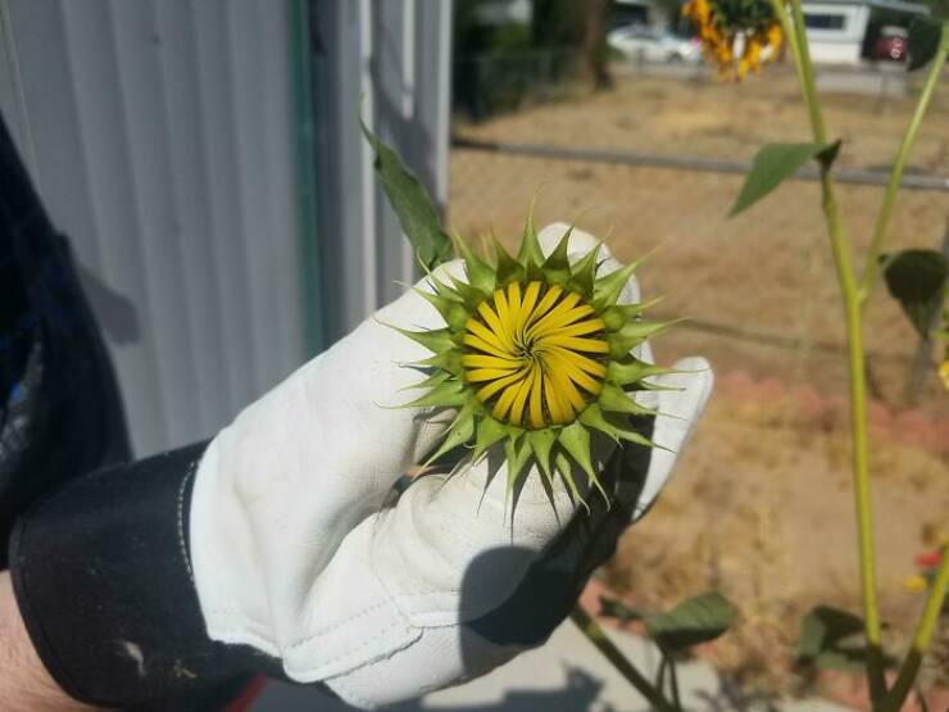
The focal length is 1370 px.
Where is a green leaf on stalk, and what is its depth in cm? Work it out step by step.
Pixel: (411, 204)
Opposite edges: (362, 122), (441, 262)
Size in the image = sqrt((441 - 362)**2 + (262 - 122)**2) = 161 px
Actual size ~ 5.7 cm
Distance from the camera = focal length * actual size / size in the image = 1370 * 5.7 / 161 = 48.5 cm
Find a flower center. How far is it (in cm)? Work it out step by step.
Pixel: (535, 354)
Opposite edges: (496, 290), (575, 418)
Size in the image = sqrt((575 - 496)**2 + (418 - 290)**2) = 150 px
Actual size ~ 4.5 cm
Distance from the camera = focal length * actual size / size in the image = 1370 * 4.5 / 150 = 41.1 cm
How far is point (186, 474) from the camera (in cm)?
55.4
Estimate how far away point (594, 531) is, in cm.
50.5
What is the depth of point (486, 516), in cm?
48.0
